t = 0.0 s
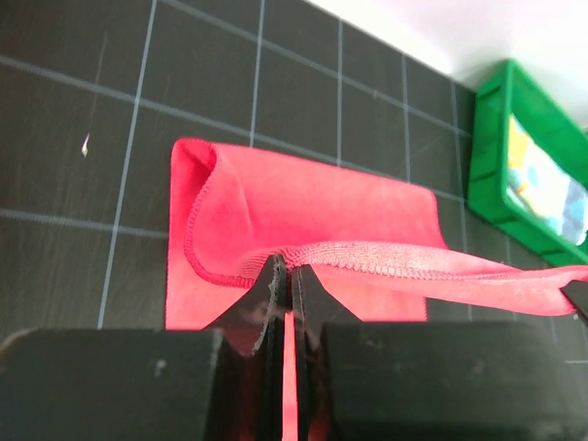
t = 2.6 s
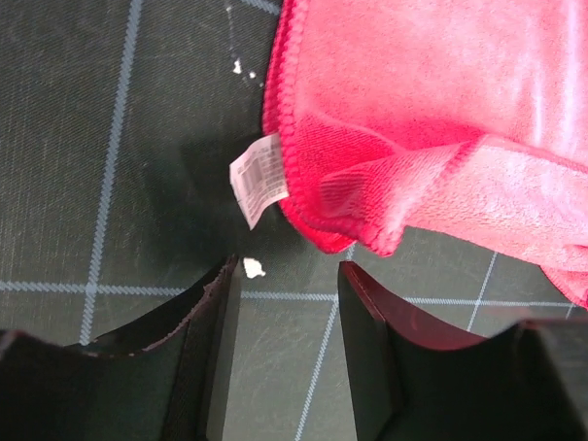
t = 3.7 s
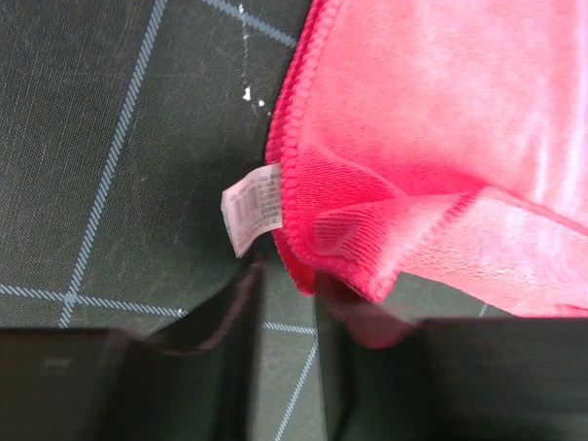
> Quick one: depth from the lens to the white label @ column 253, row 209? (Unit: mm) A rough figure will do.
138 mm
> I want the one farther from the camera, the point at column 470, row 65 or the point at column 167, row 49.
the point at column 470, row 65
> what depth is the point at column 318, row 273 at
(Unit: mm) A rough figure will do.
126 mm
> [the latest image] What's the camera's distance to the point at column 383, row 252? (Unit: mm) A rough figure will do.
112 mm
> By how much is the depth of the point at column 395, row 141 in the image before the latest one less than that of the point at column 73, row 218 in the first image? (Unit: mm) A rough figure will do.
111 mm
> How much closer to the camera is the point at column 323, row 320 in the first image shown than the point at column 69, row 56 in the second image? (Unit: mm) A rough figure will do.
28 mm
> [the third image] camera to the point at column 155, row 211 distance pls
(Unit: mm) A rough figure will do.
132 mm
